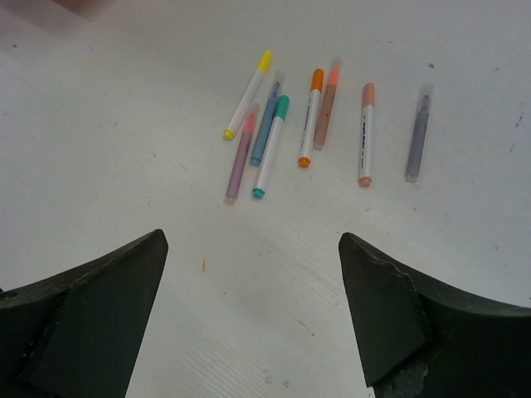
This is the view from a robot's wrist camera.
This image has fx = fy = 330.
to reach the pink pen at column 231, row 195 do the jaws go right? Answer yes or no. Answer: No.
Looking at this photo, what's the depth of the blue pen at column 262, row 136, in inches? Leave out the unit. Answer: 13.8
Tell me the gap between the fingertips and the white marker at column 266, row 166. Measure in inches. Leave out the unit. Answer: 7.8
